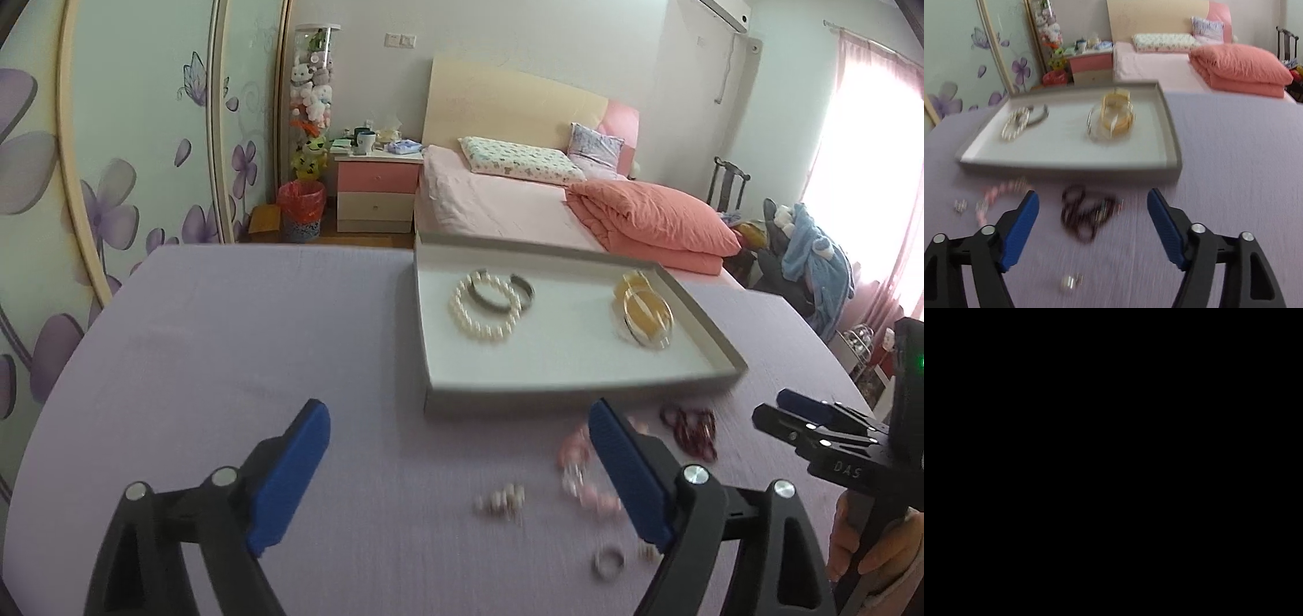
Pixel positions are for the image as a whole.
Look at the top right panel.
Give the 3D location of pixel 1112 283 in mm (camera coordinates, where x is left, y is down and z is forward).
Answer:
(-2, 113, 133)

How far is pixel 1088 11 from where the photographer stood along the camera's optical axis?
1598 mm

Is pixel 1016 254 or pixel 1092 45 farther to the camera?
pixel 1092 45

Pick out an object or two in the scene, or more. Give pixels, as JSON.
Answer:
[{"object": "silver hoop", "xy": [1094, 129]}, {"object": "silver ring", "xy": [1070, 281]}, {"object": "yellow bangle", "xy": [1118, 120]}, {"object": "dark bead strand", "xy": [1088, 213]}]

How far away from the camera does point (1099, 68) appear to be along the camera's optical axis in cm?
176.7

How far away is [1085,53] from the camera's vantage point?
1.663 m

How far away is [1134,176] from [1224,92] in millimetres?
1096

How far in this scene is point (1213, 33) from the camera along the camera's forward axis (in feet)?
4.986

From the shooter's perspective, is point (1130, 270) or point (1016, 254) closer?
point (1016, 254)

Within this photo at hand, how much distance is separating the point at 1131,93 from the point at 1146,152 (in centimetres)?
14.7

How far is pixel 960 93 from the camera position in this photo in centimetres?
81.6

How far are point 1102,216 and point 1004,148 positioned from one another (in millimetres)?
204

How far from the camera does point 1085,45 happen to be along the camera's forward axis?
1.697m

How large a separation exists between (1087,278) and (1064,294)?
2.7cm

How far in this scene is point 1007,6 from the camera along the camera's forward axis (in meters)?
1.112

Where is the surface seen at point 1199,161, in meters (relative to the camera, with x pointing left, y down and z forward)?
(-0.112, 0.010, 0.224)

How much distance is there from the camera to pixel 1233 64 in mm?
825

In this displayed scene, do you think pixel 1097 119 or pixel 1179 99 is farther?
pixel 1179 99
